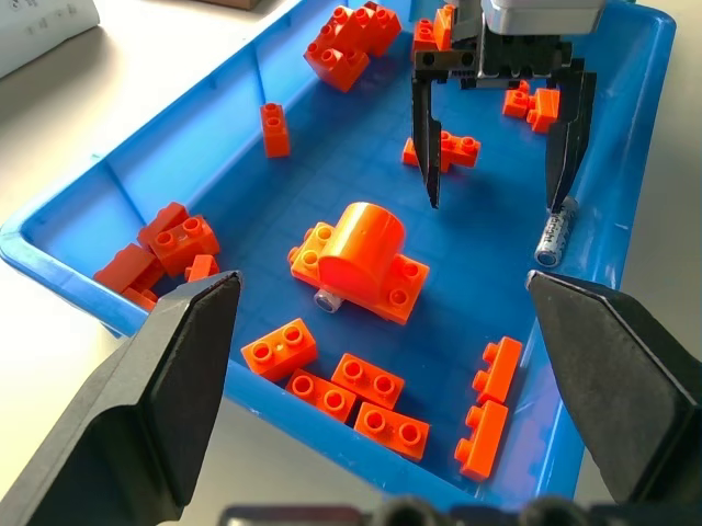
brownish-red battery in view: False
